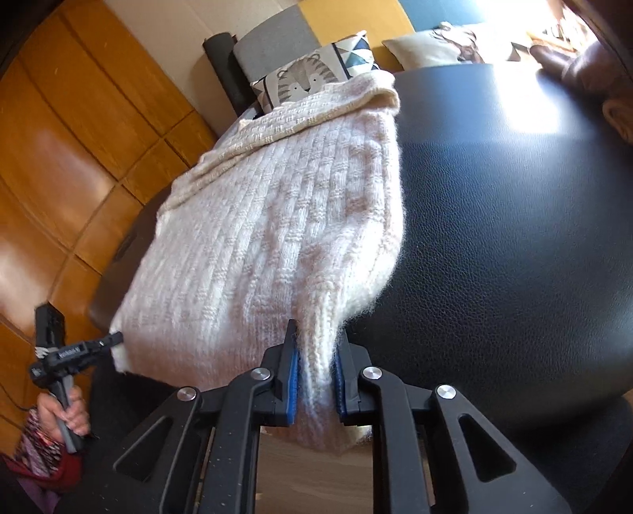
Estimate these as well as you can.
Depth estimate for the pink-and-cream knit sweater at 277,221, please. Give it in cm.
20.2 cm
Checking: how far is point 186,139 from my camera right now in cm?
121.7 cm
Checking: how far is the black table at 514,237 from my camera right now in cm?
11.2 cm
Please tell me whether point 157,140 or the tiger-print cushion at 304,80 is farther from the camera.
point 157,140
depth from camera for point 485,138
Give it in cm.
16.6 cm
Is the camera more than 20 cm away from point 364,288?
no
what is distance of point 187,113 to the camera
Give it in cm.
120.8 cm
